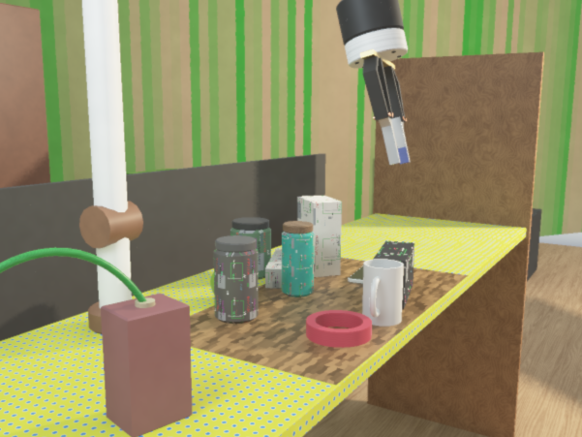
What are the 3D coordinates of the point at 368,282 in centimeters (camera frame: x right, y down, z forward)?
(12.8, 10.6, 98.7)

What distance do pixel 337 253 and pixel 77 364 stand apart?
619 millimetres

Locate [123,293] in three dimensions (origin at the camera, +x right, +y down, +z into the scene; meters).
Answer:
(-0.267, 0.119, 0.953)

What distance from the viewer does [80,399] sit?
0.727 meters

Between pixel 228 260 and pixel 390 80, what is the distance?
1.321 feet

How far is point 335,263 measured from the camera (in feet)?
4.228

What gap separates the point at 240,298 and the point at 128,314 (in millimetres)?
362

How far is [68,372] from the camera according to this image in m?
0.803

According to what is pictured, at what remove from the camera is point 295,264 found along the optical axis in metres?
1.122

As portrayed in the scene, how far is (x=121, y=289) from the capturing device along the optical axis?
0.949 meters

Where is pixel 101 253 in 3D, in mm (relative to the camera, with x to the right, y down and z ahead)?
(-298, 55, 937)

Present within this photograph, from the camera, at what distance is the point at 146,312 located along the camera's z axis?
637mm

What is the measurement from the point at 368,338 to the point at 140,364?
39.8 centimetres

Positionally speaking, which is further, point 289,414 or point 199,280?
point 199,280

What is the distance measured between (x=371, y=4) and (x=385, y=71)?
0.089 m

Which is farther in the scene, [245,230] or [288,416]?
[245,230]

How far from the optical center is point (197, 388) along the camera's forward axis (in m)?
0.760

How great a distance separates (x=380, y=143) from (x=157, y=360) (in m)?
1.556

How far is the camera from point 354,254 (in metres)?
1.496

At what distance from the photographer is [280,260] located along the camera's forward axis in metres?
1.260
